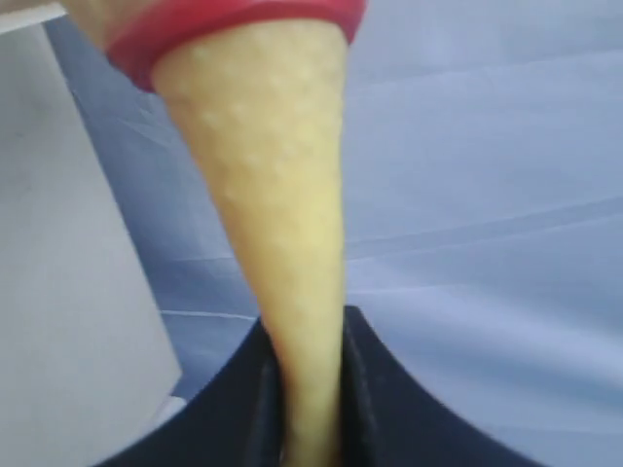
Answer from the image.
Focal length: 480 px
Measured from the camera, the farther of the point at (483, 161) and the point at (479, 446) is the point at (483, 161).
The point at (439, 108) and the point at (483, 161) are 78 mm apart.
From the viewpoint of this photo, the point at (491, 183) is 547 mm away.
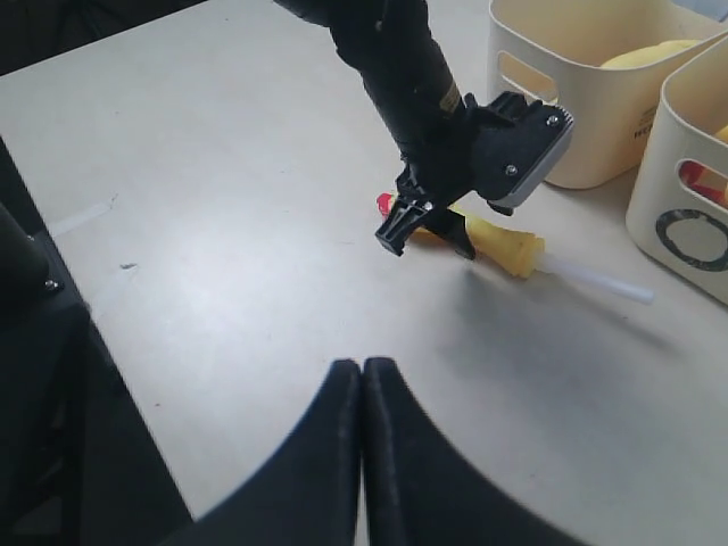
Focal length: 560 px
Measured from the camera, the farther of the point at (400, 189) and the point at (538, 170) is the point at (400, 189).
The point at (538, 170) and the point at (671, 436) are 215 mm apart.
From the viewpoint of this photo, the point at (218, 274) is 534 mm away.
